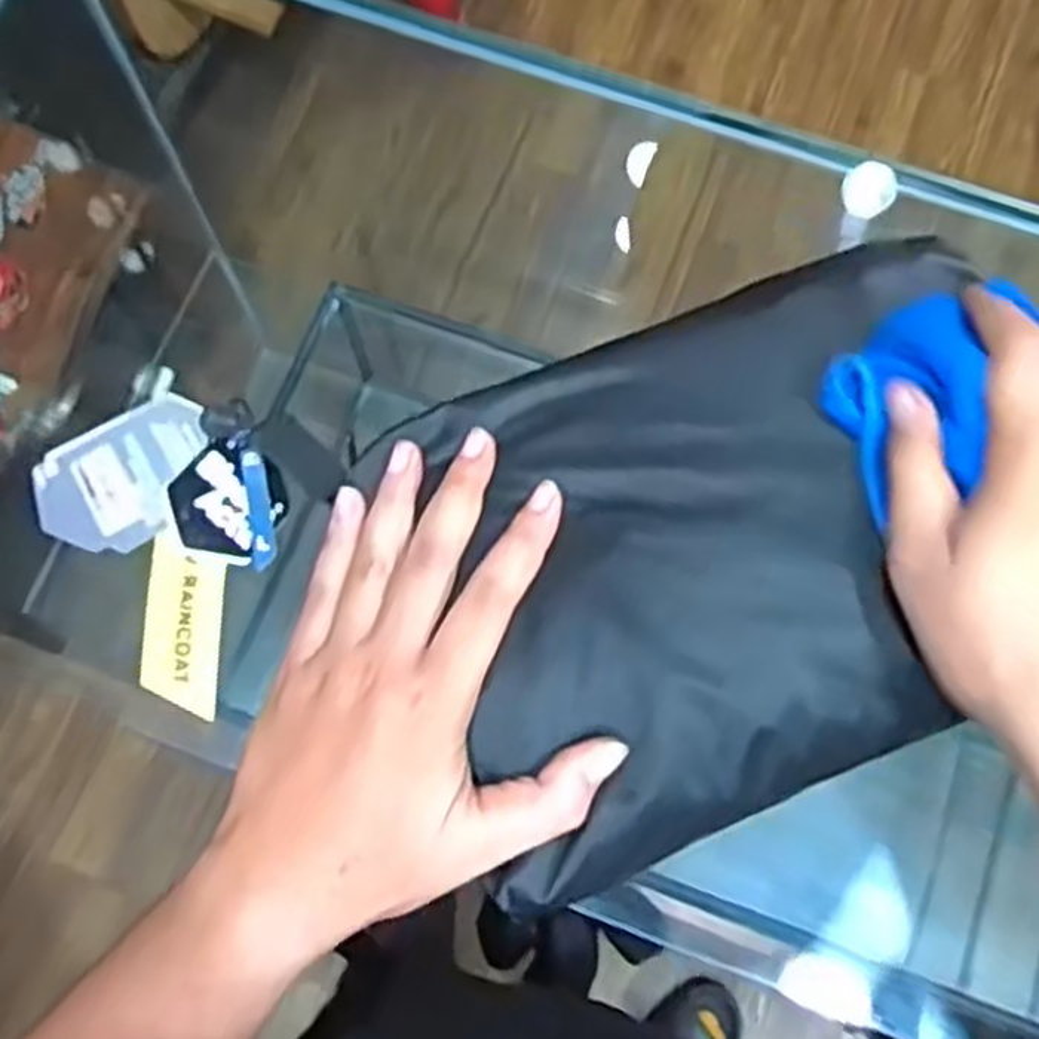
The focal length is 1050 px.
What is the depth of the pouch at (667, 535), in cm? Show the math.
Opposite edges: (359, 488), (961, 259)
Real size ≈ 26.3 cm
Size in the image = √((961 - 359)² + (488 - 259)²) = 644 px
Distance from the camera = focal length × real size / size in the image = 1050 × 26.3 / 644 = 42.9 cm
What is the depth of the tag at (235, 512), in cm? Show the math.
Opposite edges: (232, 437), (232, 563)
Real size ≈ 5.8 cm
Size in the image = 563 - 437 = 126 px
Distance from the camera = focal length × real size / size in the image = 1050 × 5.8 / 126 = 48.3 cm
